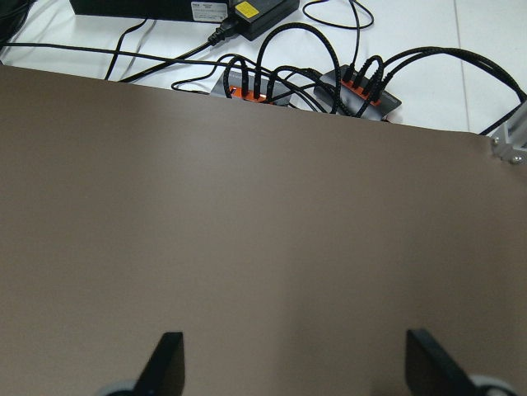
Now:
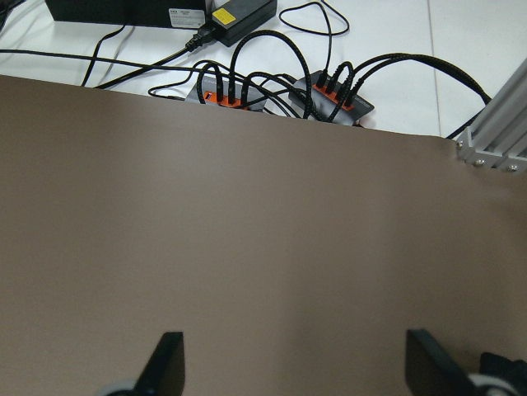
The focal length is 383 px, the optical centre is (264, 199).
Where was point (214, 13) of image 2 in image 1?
[237, 6]
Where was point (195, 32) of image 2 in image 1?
[218, 26]
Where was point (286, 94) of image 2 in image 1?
[312, 89]
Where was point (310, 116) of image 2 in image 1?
[338, 111]
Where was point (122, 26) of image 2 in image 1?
[143, 20]
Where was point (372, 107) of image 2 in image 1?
[399, 102]
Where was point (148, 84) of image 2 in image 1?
[172, 78]
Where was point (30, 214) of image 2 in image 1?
[56, 209]
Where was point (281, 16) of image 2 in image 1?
[304, 10]
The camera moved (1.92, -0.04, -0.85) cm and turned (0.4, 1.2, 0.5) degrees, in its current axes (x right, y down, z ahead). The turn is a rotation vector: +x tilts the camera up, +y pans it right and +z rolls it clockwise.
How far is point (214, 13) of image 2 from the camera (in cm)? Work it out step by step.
Same point in image 1: (237, 6)
Lens distortion: small
With the camera's turn undone = (237, 6) rotated by (-0.4, -1.2, -0.5) degrees = (227, 9)
Shift in x = 227 - 214 = 13 px
Pixels from centre = 227 - 264 = -37 px
Depth = (focal length * move right - pixels from centre * move ahead) / shift = (383 * 1.92 - (-37) * (-0.85)) / 13 = (735.36 - 31.45) / 13 = 703.91 / 13 = 54.1 cm
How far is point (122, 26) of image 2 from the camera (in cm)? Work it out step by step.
Same point in image 1: (143, 20)
Lens distortion: small
With the camera's turn undone = (143, 20) rotated by (-0.4, -1.2, -0.5) degrees = (133, 23)
Shift in x = 133 - 122 = 11 px
Pixels from centre = 133 - 264 = -131 px
Depth = (focal length * move right - pixels from centre * move ahead) / shift = (383 * 1.92 - (-131) * (-0.85)) / 11 = (735.36 - 111.35) / 11 = 624.01 / 11 = 56.7 cm
